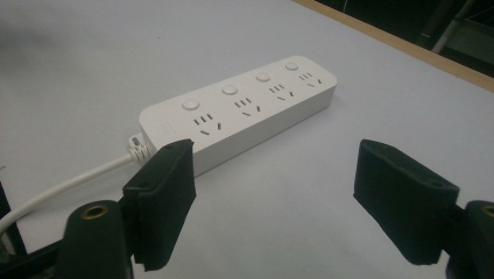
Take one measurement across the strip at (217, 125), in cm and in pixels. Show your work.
Physical span ~ 20.9 cm
Opposite edges: (131, 156), (336, 83)
Apparent span = sqrt((336 - 131)**2 + (156 - 83)**2) = 218 px
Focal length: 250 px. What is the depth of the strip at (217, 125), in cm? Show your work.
Depth = focal length * physical span / apparent span = 250 * 20.9 / 218 = 24.0 cm
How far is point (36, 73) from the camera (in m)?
0.282
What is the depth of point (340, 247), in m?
0.185
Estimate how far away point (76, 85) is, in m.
0.276
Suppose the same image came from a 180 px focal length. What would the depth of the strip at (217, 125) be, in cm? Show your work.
Depth = focal length * physical span / apparent span = 180 * 20.9 / 218 = 17.3 cm
